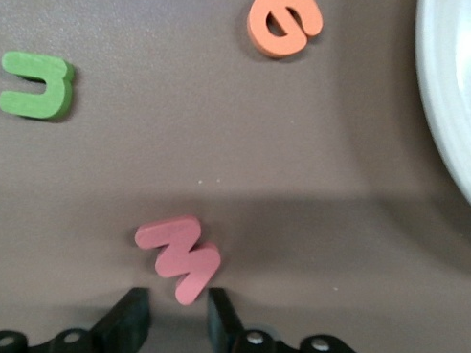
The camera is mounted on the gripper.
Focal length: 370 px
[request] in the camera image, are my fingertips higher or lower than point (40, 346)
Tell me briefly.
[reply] The fingertips are higher in the camera image.
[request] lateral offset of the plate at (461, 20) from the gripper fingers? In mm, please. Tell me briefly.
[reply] Measured left/right from the fingertips, the plate sits 105mm right.
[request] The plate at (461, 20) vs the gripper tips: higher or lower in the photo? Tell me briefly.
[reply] In the photo, the plate at (461, 20) appears higher than the gripper tips.
